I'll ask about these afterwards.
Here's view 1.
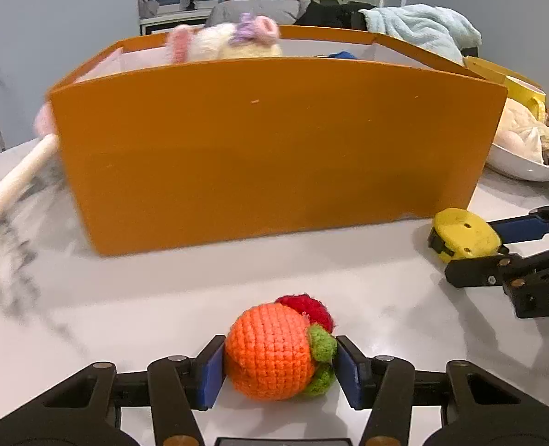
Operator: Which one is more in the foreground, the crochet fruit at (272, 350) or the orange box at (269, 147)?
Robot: The crochet fruit
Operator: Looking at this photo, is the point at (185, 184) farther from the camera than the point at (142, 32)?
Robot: No
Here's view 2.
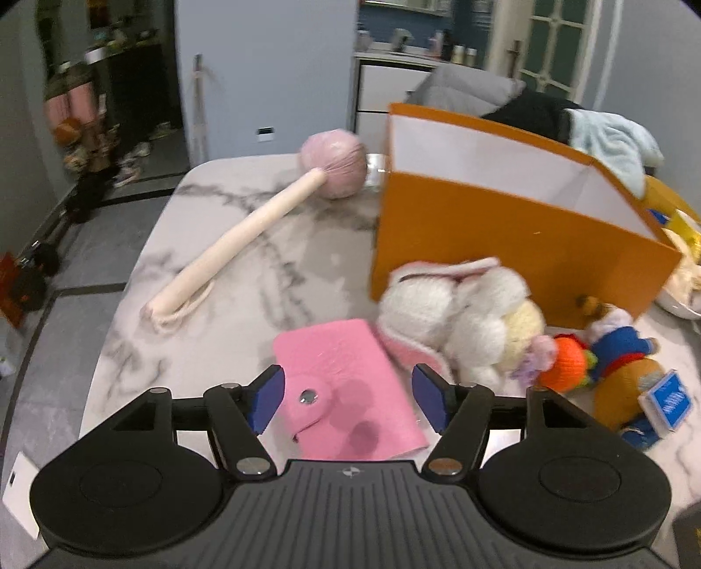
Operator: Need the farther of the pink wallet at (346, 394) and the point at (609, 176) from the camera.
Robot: The point at (609, 176)
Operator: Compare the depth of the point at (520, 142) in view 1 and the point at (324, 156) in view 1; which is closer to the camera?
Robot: The point at (324, 156) in view 1
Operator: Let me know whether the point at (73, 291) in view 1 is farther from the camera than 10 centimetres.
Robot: Yes
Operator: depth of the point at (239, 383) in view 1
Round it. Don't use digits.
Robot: Twelve centimetres
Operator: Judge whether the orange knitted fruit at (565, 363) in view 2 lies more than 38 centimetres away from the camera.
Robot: No
